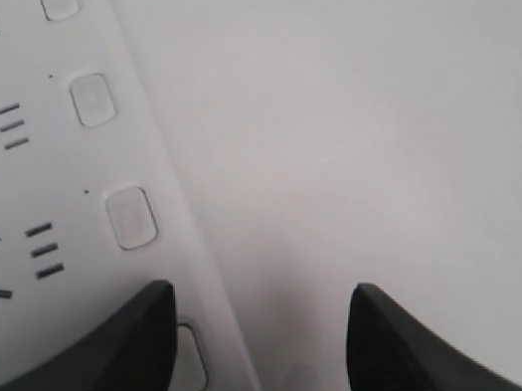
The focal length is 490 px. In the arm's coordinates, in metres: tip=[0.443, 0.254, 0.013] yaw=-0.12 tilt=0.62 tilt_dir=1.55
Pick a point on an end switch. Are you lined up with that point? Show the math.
End switch: pixel (189, 362)
Going straight down, the gripper lands at: (264, 343)
Error right in the picture ~ -0.020 m
Error up in the picture ~ -0.005 m
Picture right, in the arm's axes = (cos(yaw), sin(yaw)) = (cos(-0.12), sin(-0.12)) = (0.993, -0.120)
Picture up, in the arm's axes = (-sin(yaw), cos(yaw)) = (0.120, 0.993)
Move = error right * picture right + error up * picture up = -0.020 * (0.993, -0.120) + (-0.005) * (0.120, 0.993) = (-0.020, -0.003) m
Goal = tip + move = (0.443, 0.254) + (-0.020, -0.003) = (0.423, 0.251) m
Length of the move = sqrt((-0.020)**2 + (-0.003)**2) = 0.02022 m
Lined up (within 0.02 m)? 0.02022 >= 0.02, so no
